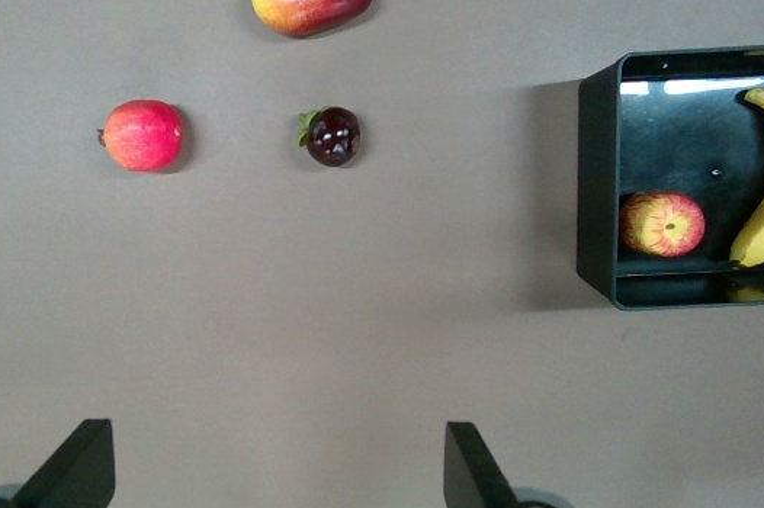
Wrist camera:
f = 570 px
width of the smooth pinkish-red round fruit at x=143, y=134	3 inches
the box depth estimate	24 inches
